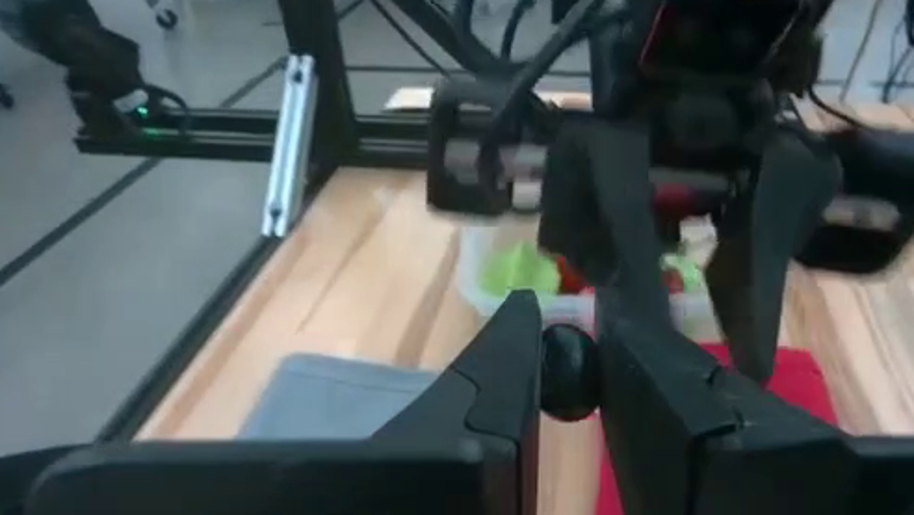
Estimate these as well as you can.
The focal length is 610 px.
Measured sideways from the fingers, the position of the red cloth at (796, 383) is 14.2 centimeters to the right.
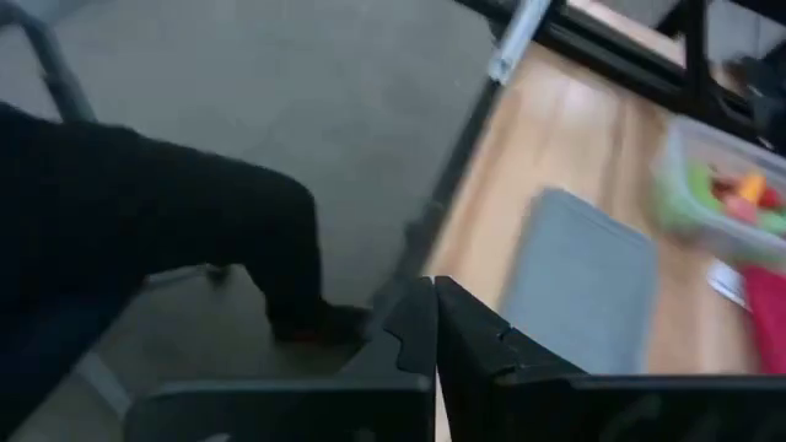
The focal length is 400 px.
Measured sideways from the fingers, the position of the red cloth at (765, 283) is 32.9 centimeters to the right.
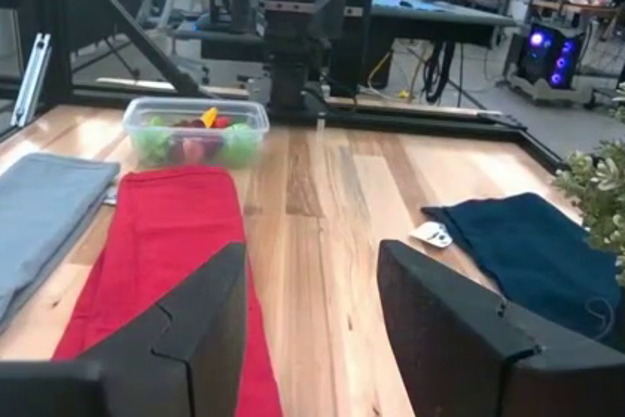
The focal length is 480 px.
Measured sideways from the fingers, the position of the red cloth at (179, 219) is 9.3 centimeters to the left.
